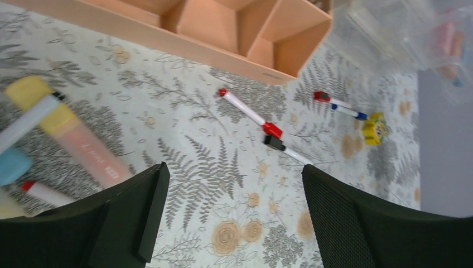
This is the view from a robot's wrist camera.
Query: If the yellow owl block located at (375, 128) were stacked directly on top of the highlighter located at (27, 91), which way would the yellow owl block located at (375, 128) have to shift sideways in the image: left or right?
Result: left
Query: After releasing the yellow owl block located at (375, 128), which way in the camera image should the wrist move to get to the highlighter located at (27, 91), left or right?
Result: left
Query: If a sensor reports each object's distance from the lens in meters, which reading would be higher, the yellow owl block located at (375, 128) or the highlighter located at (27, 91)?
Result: the yellow owl block
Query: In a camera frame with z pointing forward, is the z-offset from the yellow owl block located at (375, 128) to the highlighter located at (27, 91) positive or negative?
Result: negative
